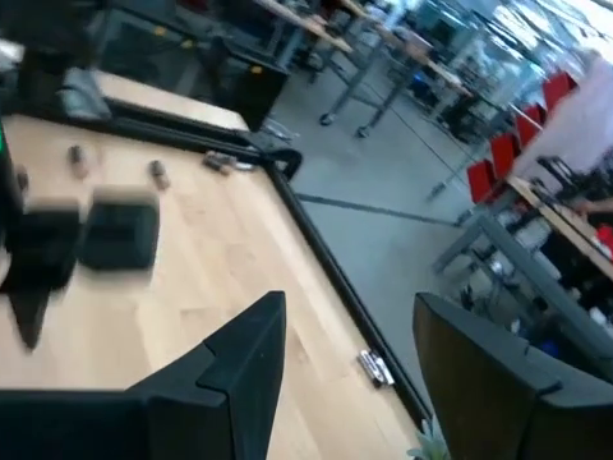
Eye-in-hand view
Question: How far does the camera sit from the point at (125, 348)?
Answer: Approximately 0.39 meters

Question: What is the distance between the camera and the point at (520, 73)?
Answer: Approximately 5.08 meters

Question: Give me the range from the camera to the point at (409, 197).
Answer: Approximately 3.80 meters

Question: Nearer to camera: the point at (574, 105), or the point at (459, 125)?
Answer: The point at (574, 105)

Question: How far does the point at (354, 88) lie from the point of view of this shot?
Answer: Approximately 4.02 meters

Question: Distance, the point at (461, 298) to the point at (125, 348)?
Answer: Approximately 2.81 meters

